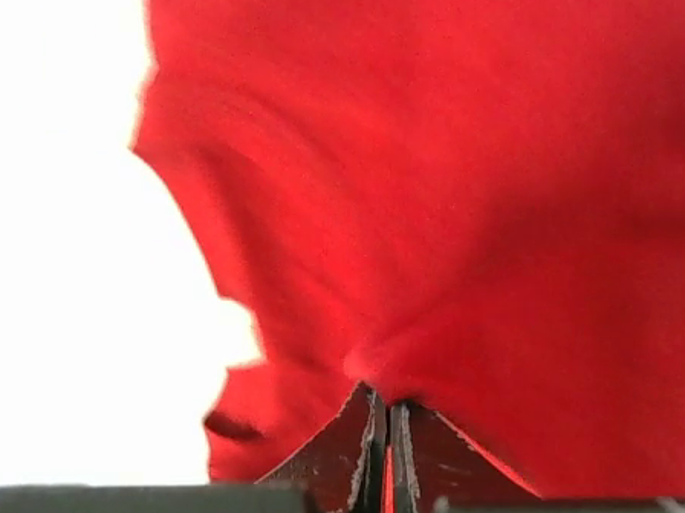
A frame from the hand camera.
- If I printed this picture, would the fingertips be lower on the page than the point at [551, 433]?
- No.
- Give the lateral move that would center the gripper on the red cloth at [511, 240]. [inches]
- 1.4 in to the right, approximately.
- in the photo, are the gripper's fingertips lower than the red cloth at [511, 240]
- Yes.
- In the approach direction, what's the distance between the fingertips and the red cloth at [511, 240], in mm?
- It's 51 mm.
